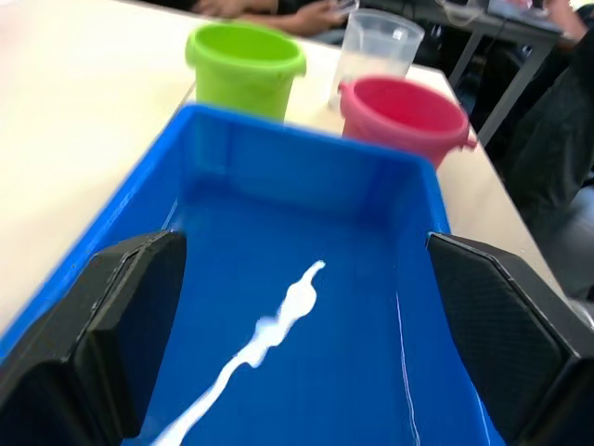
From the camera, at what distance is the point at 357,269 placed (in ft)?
0.83

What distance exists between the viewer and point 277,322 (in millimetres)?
208

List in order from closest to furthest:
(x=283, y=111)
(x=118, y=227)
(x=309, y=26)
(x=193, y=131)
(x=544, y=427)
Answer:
(x=544, y=427)
(x=118, y=227)
(x=193, y=131)
(x=283, y=111)
(x=309, y=26)

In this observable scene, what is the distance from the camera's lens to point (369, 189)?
0.895ft

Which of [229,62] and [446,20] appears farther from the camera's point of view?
[446,20]

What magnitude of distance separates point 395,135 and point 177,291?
0.22m

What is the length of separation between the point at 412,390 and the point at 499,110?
50.08 inches

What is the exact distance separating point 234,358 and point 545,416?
15.3cm

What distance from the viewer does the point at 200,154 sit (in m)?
0.27

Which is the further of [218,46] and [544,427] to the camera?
[218,46]

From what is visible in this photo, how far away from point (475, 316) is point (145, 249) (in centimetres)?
7.1

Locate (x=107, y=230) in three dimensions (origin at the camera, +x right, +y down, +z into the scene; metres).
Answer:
(-0.087, 0.003, 0.168)

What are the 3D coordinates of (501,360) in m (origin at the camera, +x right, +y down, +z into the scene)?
(0.039, 0.026, 0.068)

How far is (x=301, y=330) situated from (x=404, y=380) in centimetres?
6.2

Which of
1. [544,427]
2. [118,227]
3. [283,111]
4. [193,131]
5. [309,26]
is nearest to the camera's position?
[544,427]

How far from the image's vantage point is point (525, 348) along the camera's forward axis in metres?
0.06

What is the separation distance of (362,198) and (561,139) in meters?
1.06

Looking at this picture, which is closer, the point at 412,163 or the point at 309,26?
the point at 412,163

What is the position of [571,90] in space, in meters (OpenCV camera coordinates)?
(0.753, -0.363, 0.965)

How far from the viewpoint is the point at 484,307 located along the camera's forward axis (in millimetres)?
73

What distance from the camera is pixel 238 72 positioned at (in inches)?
11.62

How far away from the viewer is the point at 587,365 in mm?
54

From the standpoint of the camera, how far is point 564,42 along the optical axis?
1023 millimetres
